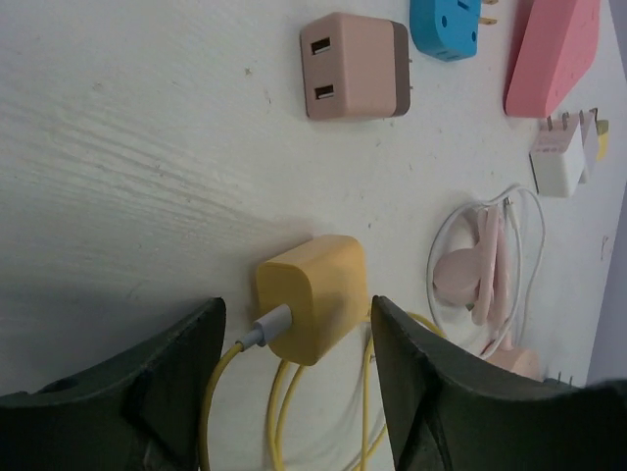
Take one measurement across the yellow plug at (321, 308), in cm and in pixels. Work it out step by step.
Real size ≈ 4.0 cm
Opposite edges: (294, 249), (337, 342)
Apparent size = √((337 - 294)² + (342 - 249)²) = 102 px
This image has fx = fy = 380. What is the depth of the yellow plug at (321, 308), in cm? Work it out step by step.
Depth = focal length · real size / apparent size = 380 · 4.0 / 102 = 14.9 cm
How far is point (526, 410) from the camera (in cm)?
4.7
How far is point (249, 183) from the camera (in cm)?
15.4
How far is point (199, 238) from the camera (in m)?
0.143
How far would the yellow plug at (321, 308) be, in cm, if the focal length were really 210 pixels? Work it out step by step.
Depth = focal length · real size / apparent size = 210 · 4.0 / 102 = 8.2 cm
